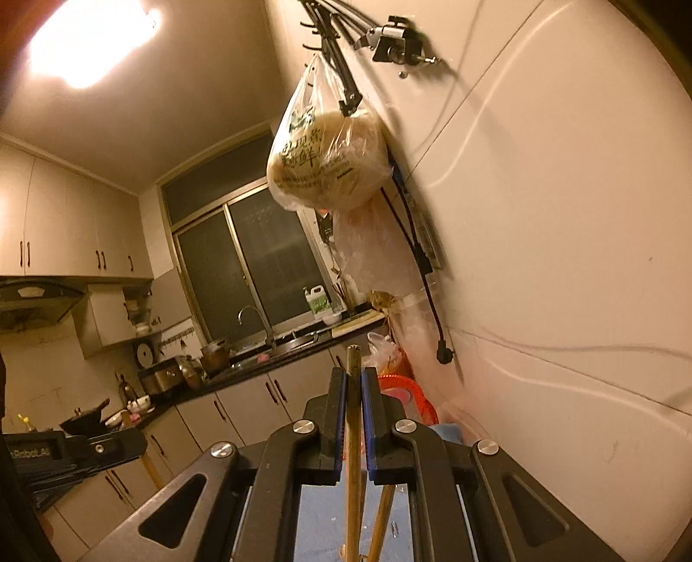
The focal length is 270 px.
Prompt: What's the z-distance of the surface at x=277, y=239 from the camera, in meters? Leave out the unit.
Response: 1.958

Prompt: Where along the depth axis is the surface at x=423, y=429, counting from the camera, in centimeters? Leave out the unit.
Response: 7.7

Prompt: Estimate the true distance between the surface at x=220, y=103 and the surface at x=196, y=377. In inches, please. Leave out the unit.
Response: 74.7

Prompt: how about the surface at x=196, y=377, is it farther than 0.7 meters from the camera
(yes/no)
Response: Yes.

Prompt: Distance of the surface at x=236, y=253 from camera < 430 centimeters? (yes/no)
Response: Yes.

